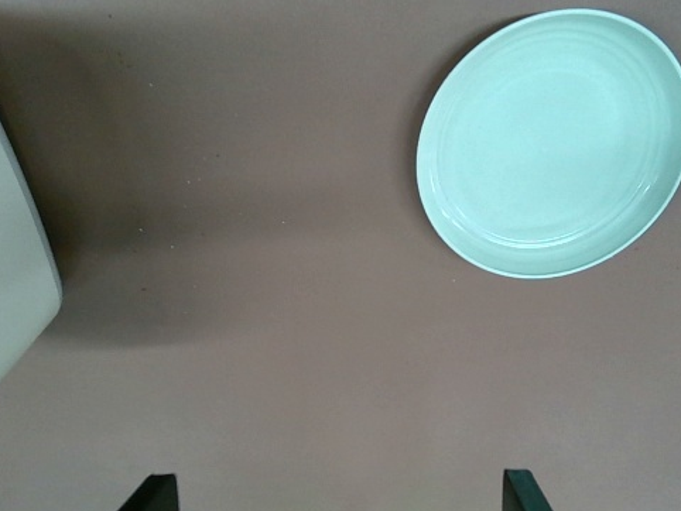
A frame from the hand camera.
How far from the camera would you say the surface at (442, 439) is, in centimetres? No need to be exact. That's 56 cm.
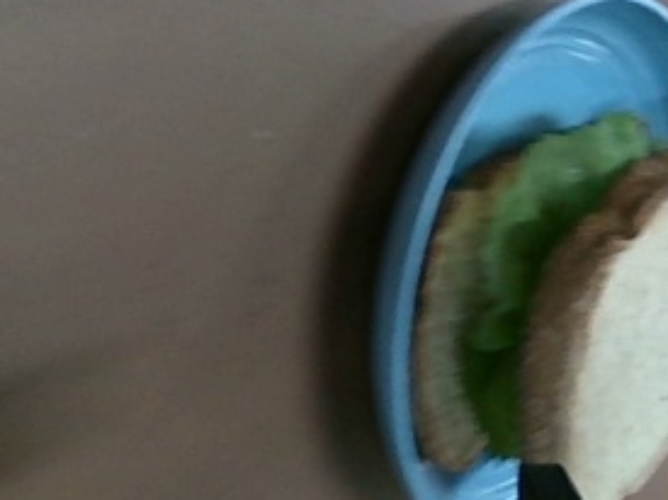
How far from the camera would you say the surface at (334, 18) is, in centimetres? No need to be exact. That's 26 cm.
